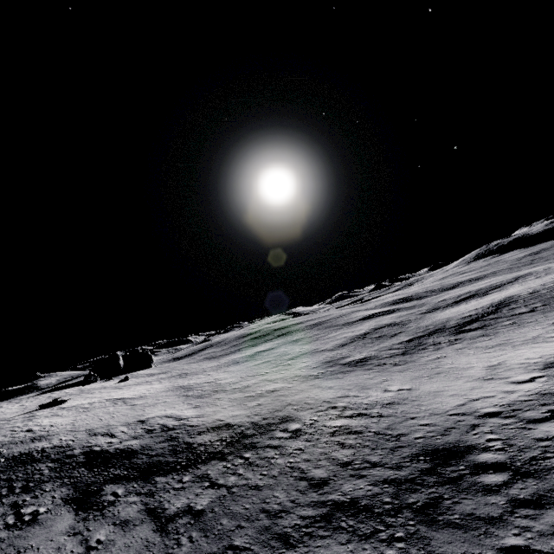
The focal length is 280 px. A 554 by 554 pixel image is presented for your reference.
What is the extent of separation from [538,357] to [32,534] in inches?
1373

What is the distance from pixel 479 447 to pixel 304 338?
5804cm

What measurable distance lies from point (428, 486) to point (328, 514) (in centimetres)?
457

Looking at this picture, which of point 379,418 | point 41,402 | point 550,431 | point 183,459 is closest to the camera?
point 550,431

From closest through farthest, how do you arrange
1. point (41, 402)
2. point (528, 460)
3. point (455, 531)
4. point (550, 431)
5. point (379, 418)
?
point (455, 531)
point (528, 460)
point (550, 431)
point (379, 418)
point (41, 402)

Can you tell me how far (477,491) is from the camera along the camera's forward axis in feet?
36.3

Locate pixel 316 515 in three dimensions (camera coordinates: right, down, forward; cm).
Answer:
(178, 1080, 1255)

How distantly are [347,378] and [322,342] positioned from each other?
2666 cm

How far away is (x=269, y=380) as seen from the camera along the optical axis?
37.0m

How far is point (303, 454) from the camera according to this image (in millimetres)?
17438

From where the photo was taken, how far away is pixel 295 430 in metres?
20.9

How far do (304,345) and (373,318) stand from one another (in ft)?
71.5

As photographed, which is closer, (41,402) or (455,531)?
(455,531)

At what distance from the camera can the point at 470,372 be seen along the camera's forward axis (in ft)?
72.5

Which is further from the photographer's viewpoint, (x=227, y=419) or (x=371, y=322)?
(x=371, y=322)

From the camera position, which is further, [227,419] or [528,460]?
[227,419]

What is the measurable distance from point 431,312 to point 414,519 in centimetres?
4963

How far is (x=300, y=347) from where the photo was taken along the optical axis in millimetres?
57969

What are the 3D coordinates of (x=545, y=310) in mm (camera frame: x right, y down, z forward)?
(29519, 3660, 30422)

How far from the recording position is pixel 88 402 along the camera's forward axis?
140 ft

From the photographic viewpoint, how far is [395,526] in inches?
426

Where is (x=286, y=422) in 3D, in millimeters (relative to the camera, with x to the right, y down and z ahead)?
(811, 11881, 22562)

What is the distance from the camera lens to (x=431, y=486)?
39.7ft
